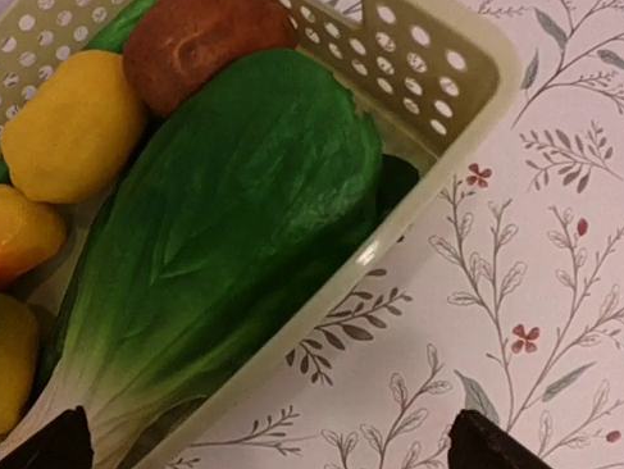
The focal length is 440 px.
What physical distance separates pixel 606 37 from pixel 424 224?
6.14 inches

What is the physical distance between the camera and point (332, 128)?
0.402 ft

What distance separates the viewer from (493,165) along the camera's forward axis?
0.19m

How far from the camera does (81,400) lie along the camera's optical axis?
13.9 centimetres

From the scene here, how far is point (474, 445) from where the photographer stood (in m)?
0.09

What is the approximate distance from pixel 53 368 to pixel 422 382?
0.533 feet

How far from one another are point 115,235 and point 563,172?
0.19 metres

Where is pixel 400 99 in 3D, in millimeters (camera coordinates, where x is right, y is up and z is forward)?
(38, 57, 178)

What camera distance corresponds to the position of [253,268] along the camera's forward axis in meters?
0.12

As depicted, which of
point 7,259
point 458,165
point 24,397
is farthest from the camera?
point 7,259

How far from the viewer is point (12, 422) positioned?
0.15 meters

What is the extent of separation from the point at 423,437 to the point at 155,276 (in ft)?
0.43

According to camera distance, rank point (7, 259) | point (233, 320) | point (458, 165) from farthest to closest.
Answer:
point (7, 259) > point (233, 320) > point (458, 165)

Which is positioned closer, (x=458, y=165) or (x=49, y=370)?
(x=458, y=165)

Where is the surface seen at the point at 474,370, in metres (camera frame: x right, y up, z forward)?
(0.071, -0.058, 0.174)

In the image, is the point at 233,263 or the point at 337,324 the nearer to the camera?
the point at 233,263

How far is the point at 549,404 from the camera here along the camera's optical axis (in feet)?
0.54

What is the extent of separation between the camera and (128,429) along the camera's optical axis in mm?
145

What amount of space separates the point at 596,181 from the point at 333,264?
143 millimetres

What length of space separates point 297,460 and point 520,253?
0.14 m

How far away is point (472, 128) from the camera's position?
0.11 meters

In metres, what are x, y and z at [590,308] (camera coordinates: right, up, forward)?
(0.126, -0.034, 0.170)
